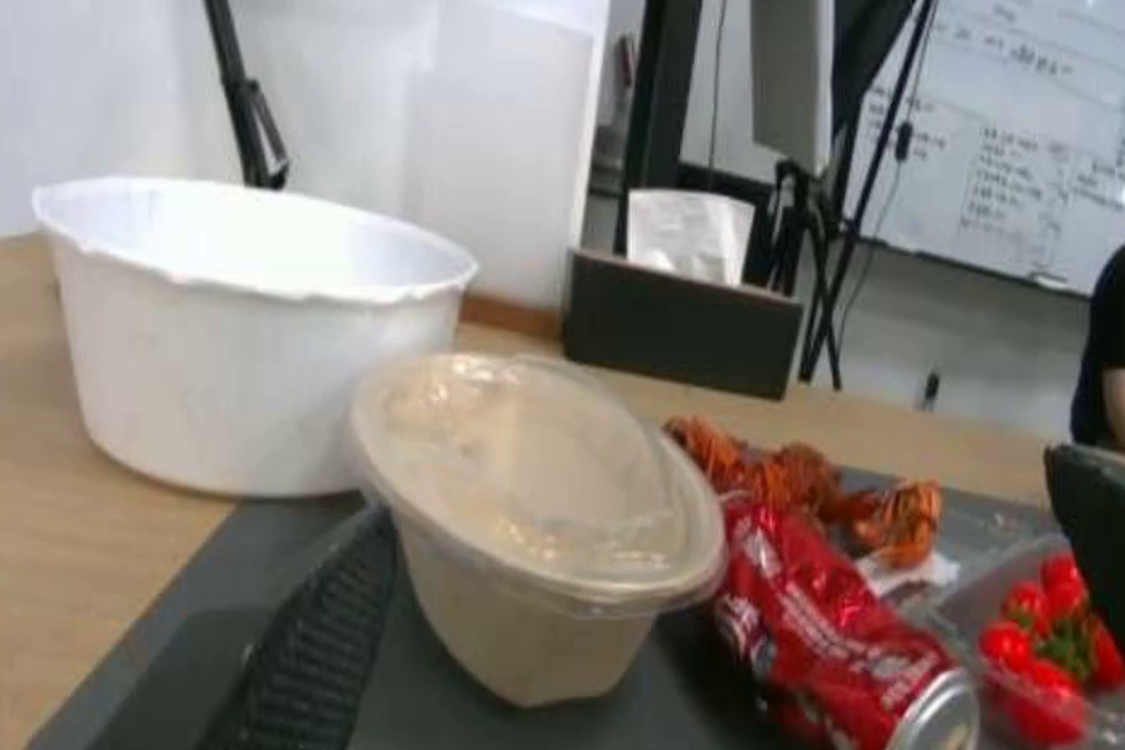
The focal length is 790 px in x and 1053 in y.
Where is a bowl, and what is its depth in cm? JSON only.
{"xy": [556, 525], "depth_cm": 27.8}
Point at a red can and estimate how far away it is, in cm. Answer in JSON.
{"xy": [853, 678], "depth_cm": 28.8}
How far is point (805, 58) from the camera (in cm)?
135.7
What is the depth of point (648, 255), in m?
0.789
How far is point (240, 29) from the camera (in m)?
0.771
